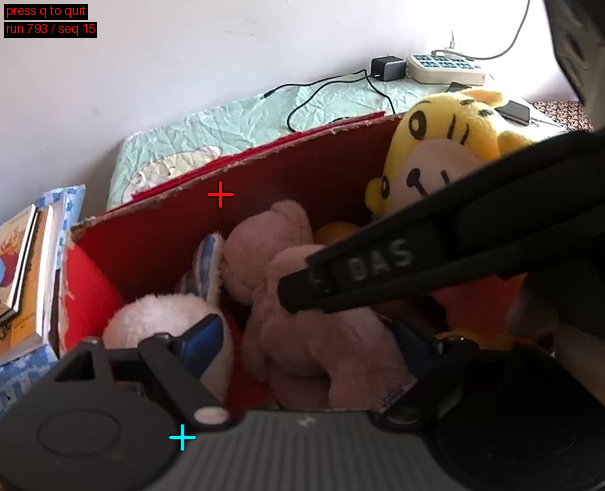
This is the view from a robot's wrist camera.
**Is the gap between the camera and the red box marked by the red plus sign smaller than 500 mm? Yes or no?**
Yes.

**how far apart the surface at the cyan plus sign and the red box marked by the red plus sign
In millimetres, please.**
Around 172 mm.

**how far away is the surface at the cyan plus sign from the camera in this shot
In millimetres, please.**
Around 54 mm.

